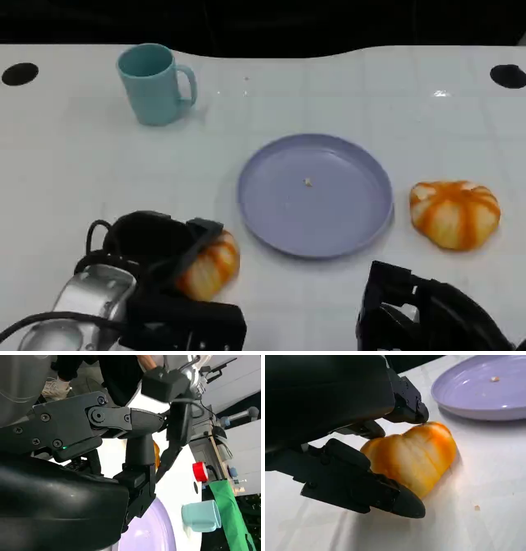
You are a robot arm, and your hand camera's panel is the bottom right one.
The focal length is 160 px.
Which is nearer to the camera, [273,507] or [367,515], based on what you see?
[367,515]

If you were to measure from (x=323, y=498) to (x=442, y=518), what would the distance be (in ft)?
0.293

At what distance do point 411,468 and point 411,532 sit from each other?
0.050 metres

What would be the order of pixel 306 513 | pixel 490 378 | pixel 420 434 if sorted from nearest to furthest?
pixel 420 434 → pixel 306 513 → pixel 490 378

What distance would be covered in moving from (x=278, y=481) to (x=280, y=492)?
1.46 inches

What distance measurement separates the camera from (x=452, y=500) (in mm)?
133

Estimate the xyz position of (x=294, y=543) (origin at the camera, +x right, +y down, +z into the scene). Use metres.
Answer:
(-0.103, 0.090, 0.158)

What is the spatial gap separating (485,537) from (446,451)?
0.230ft

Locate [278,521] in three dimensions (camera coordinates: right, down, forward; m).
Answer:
(-0.144, 0.083, 0.192)

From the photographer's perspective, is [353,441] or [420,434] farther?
[353,441]

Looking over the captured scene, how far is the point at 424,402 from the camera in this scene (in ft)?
0.931

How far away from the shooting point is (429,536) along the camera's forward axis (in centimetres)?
11.8

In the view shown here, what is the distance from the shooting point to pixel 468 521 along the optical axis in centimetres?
11.6

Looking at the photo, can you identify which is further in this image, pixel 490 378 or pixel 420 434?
pixel 490 378

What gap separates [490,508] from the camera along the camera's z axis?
117 millimetres

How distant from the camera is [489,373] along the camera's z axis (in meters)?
0.256

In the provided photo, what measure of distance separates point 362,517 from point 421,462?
79mm

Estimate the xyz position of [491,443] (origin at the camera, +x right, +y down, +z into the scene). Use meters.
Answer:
(0.095, -0.010, 0.161)

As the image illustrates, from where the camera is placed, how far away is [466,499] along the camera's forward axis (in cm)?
12.9

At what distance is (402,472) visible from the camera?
12.3cm

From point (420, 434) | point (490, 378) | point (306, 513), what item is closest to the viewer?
point (420, 434)

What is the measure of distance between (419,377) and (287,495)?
0.373 metres

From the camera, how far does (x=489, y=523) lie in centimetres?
11.0
